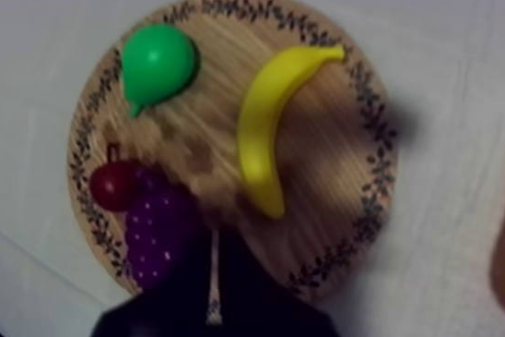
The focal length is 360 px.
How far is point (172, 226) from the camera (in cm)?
26.9
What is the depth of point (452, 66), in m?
0.263
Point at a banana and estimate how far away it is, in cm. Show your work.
Position in the image: (292, 66)
Edges: (248, 197), (306, 46)
Apparent size = √((306 - 248)² + (197 - 46)²) = 162 px
Physical size ≈ 12.8 cm
Depth = focal length · physical size / apparent size = 360 · 12.8 / 162 = 28.4 cm
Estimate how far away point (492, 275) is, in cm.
24.0
